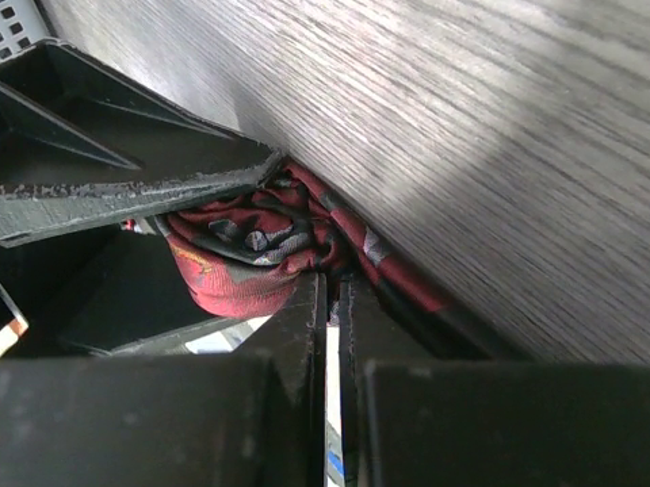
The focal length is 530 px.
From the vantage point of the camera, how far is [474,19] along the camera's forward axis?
0.073 meters

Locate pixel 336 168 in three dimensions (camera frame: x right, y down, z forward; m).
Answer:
(0.003, -0.019, 0.134)

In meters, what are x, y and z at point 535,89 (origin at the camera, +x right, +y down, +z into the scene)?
(0.030, -0.022, 0.072)

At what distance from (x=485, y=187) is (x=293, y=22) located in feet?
0.184

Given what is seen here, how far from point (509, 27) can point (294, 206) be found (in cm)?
8.2

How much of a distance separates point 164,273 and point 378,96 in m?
0.121

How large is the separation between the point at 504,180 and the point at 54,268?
16.5 centimetres

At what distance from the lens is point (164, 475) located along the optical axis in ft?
0.103

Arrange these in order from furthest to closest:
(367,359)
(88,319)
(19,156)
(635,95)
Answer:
(88,319) > (19,156) > (367,359) > (635,95)

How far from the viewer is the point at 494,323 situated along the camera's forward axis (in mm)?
114

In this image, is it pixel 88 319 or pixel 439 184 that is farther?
pixel 88 319

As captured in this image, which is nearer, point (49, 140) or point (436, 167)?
point (436, 167)

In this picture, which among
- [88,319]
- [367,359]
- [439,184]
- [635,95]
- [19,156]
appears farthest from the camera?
[88,319]

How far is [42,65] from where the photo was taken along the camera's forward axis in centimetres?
15.9

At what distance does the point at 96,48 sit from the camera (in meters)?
0.283

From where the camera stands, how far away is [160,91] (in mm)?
228

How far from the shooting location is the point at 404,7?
0.084m

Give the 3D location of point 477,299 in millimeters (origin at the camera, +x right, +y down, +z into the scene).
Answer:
(33, 12, 114)

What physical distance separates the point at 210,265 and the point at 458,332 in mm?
64

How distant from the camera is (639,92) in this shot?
6.0cm

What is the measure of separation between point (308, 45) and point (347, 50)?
14 millimetres

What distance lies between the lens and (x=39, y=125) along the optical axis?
150 mm
